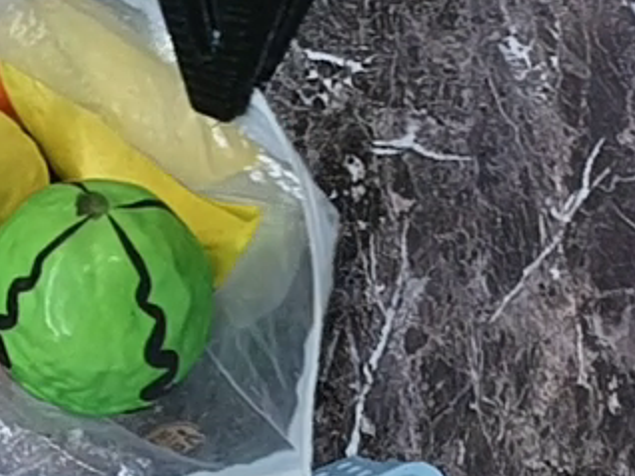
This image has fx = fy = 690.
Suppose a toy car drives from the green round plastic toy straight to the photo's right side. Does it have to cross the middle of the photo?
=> yes
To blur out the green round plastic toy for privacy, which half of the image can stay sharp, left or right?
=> right
